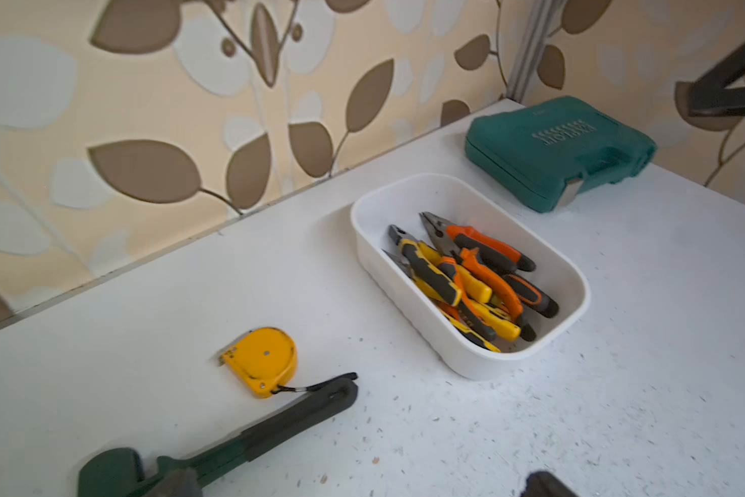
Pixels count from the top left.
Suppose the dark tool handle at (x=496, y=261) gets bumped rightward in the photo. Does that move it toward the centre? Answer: no
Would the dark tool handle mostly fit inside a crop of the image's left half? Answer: no
